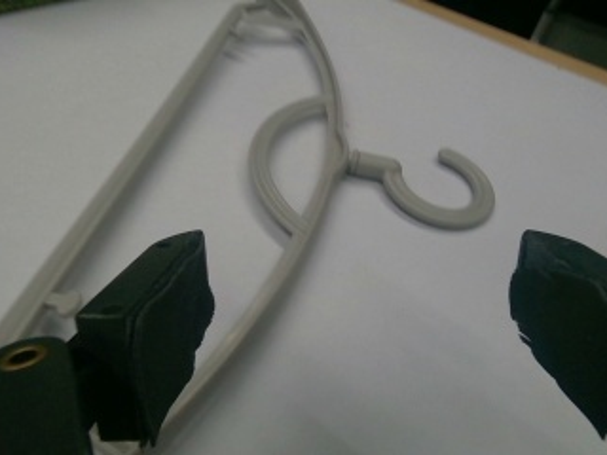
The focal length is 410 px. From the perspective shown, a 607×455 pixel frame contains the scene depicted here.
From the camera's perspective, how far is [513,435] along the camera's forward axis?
142mm

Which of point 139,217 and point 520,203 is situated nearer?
point 139,217

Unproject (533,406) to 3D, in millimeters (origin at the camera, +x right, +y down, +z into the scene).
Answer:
(86, 67, 149)

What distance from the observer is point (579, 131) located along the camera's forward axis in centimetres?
28.8

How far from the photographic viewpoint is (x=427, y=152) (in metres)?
0.25

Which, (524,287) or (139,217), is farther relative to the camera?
(139,217)

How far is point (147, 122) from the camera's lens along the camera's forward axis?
0.24m

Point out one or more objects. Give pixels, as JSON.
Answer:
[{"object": "hanger", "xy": [302, 190]}]

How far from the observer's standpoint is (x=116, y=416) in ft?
0.22

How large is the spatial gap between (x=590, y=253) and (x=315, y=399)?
100 millimetres

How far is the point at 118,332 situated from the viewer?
6.3cm

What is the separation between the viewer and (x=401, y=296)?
176 mm

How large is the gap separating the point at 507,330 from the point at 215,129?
0.18m

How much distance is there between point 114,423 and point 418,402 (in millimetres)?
112

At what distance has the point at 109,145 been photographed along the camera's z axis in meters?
0.22

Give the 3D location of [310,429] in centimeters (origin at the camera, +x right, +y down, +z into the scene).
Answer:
(0.2, 6.8, 13.8)

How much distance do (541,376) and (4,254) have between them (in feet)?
0.72

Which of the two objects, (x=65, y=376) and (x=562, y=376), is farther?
(x=562, y=376)
